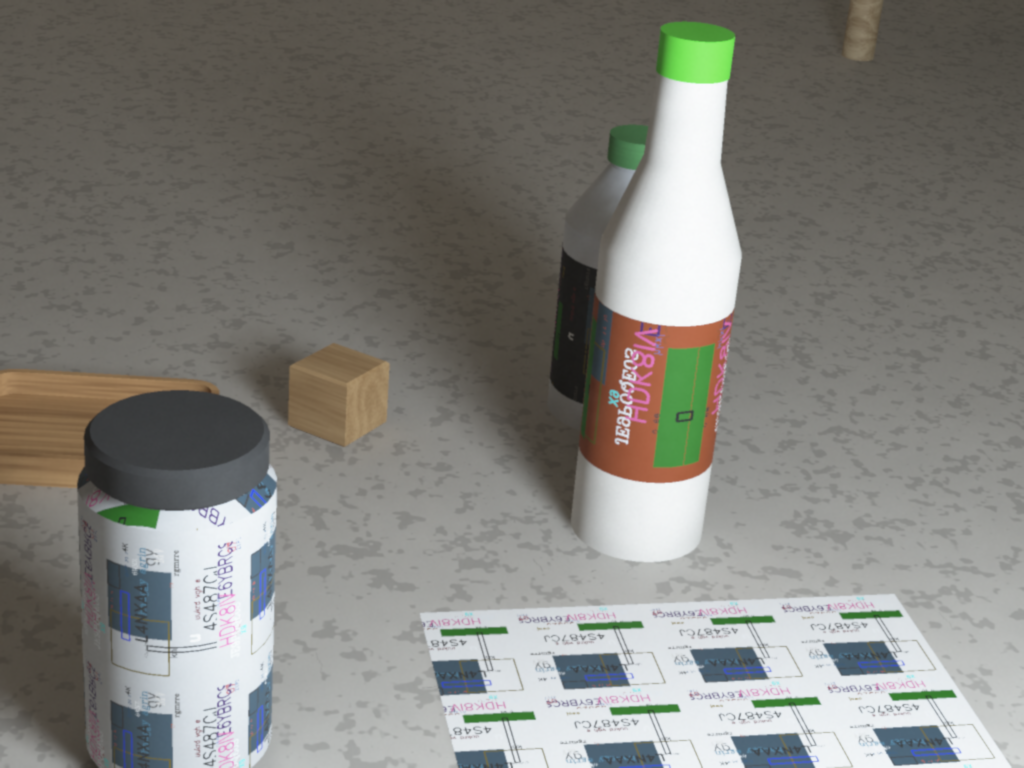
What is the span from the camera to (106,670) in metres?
0.611

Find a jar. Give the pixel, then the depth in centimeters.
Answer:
[177,582], 58.8 centimeters

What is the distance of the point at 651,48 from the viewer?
5.108 feet

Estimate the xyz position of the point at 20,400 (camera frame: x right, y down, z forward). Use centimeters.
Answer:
(-24.1, 0.8, 88.2)

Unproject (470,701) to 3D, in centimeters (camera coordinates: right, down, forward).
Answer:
(-1.6, 12.3, 69.6)

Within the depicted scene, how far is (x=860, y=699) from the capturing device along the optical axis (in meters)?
0.717

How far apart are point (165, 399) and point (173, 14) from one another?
988 millimetres

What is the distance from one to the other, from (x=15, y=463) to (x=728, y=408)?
36.2 centimetres

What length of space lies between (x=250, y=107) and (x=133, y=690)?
2.574 ft

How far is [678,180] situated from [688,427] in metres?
0.109

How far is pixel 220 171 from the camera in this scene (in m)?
1.201

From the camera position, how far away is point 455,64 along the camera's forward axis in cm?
146.8

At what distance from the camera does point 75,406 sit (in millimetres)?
881

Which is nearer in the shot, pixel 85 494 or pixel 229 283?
pixel 85 494

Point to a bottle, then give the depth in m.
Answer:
(662, 318), 0.746 m

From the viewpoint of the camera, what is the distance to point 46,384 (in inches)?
34.92

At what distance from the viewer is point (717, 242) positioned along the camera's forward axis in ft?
2.432

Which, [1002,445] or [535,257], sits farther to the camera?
[535,257]
